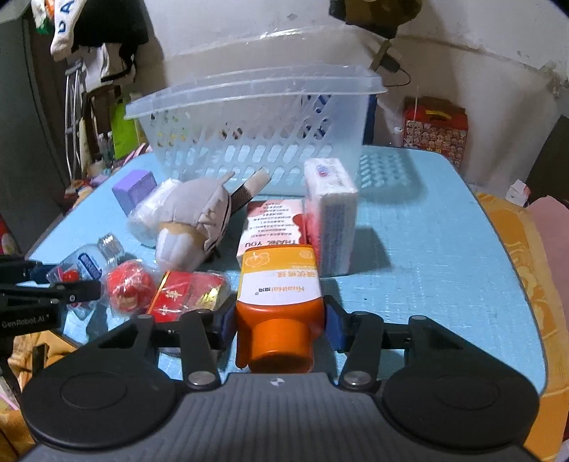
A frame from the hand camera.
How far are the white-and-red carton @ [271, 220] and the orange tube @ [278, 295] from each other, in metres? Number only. 0.091
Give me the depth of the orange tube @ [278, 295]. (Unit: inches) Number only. 5.1
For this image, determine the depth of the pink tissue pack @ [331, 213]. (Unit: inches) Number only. 6.2
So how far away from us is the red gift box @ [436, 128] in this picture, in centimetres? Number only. 80.1
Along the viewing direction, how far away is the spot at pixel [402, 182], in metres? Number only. 0.295
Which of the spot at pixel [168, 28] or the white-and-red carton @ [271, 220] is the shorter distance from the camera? white-and-red carton @ [271, 220]
